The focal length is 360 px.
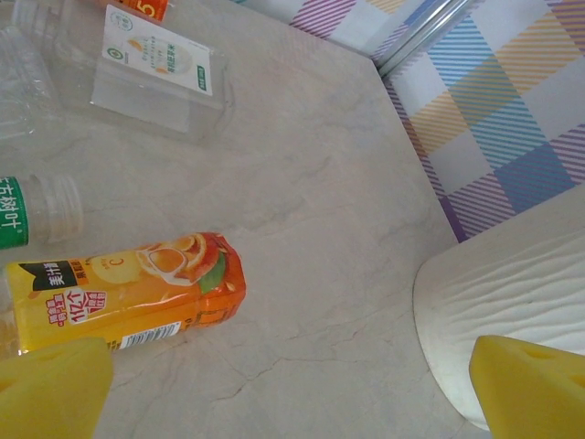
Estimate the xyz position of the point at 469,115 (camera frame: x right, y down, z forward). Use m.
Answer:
(0.322, -0.185, 0.629)

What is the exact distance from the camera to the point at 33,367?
0.073 m

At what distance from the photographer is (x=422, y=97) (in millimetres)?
693

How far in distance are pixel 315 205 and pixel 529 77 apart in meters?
0.433

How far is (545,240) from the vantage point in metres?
0.328

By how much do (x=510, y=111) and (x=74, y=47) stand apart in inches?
24.19

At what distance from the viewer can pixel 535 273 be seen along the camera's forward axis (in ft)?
1.060

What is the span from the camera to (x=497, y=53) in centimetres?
58.9

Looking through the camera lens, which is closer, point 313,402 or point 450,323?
point 313,402

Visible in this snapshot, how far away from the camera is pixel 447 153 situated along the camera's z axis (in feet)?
2.171

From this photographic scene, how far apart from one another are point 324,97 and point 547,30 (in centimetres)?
35.5

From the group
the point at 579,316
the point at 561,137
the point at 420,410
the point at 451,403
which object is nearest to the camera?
the point at 579,316

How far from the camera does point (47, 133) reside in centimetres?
26.1

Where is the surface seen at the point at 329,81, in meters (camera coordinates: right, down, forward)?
(0.065, -0.214, 0.553)

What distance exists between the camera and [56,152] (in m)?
0.259

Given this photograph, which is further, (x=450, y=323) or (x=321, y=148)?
(x=321, y=148)

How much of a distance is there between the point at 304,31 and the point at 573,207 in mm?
463

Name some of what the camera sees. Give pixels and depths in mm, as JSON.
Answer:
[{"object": "orange juice bottle", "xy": [128, 293], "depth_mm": 190}, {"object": "tabletop", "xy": [347, 183], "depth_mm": 463}, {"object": "green-labelled bottle", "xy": [27, 210], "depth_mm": 190}, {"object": "white-labelled pack", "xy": [155, 55], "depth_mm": 289}]
